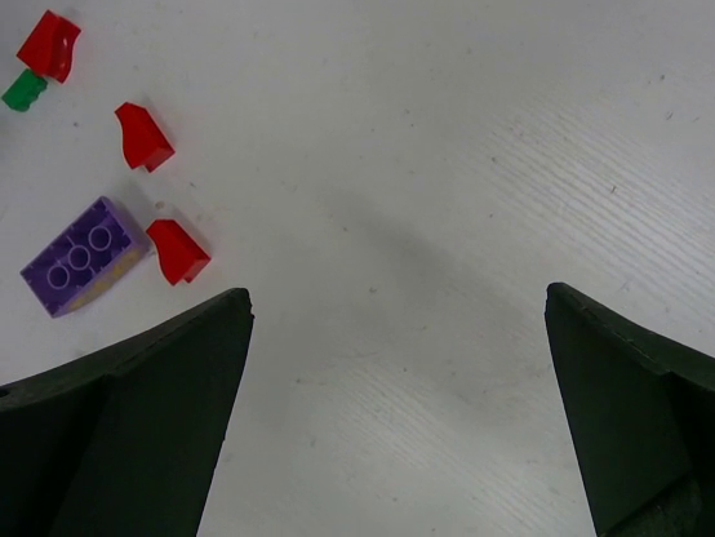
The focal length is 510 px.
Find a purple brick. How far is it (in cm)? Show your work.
Location: (101, 245)
Endpoints: (62, 234), (108, 285)
Span in the image = √((108 − 62)² + (285 − 234)²) = 69 px
True span ≈ 3.6 cm
Distance = focal length × true span ÷ span in the image = 510 × 3.6 ÷ 69 = 26.6 cm
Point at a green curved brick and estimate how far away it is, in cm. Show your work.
Location: (27, 88)
Endpoints: (10, 108), (37, 75)
Span in the image = √((37 − 10)² + (108 − 75)²) = 43 px
True span ≈ 2.5 cm
Distance = focal length × true span ÷ span in the image = 510 × 2.5 ÷ 43 = 29.7 cm
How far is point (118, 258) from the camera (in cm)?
26.2
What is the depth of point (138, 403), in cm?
8.8
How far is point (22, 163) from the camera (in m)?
0.294
